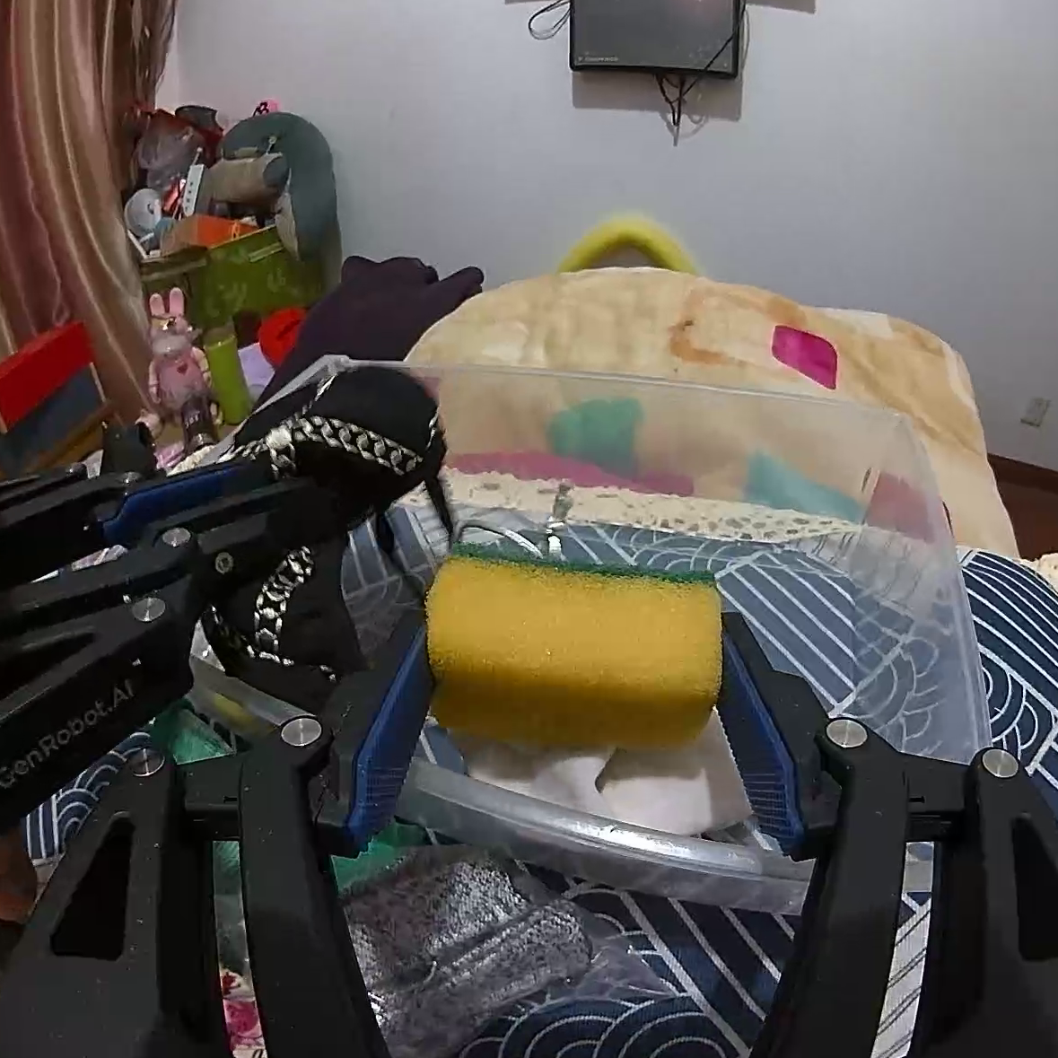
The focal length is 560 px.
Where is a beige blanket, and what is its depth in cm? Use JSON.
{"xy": [644, 322], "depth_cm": 62.2}
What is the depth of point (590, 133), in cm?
119.1
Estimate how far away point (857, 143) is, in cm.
100.8
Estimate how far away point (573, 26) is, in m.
0.96
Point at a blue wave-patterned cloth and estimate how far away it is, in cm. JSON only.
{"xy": [709, 941], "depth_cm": 11.2}
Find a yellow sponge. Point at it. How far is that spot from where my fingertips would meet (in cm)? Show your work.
Where the fingertips would meet: pixel (571, 644), depth ≈ 12.9 cm
Yellow sponge: pixel (539, 654), depth ≈ 10.0 cm
Ahead = object depth - fingertip depth = 10.0 - 12.9 = -2.9 cm
Right of the fingertips ≈ -0.6 cm
Down from the fingertips ≈ -0.6 cm
Straight-line distance = √(ahead² + right² + down²) = √((-2.9)² + (-0.6)² + (-0.6)²) = 3.0 cm
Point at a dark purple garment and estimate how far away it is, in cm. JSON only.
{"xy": [385, 306], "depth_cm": 70.6}
